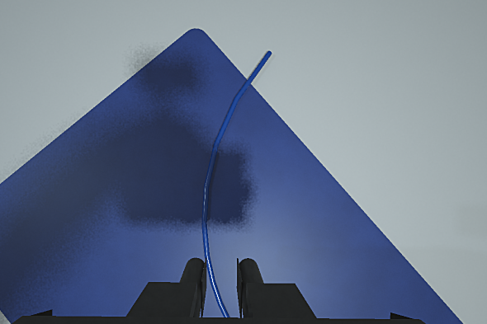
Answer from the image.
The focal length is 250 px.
Operator: Lateral offset, tool tip to the point at (349, 225)? Give it in centimeters.
Robot: 13 to the right
Operator: Lateral offset, tool tip to the point at (280, 74)? Give it in centimeters.
Robot: 6 to the right
Operator: Lateral offset, tool tip to the point at (304, 166)? Give it in centimeters.
Robot: 8 to the right
Operator: Given the gripper's current pointing direction, how far ahead of the fingertips is the point at (280, 74)? Give it in centimeters. Just the number.
Robot: 11
Operator: How far must the end effector move forward until its tips are level with the point at (349, 225)? Give it in centimeters. Just the number.
Robot: 9
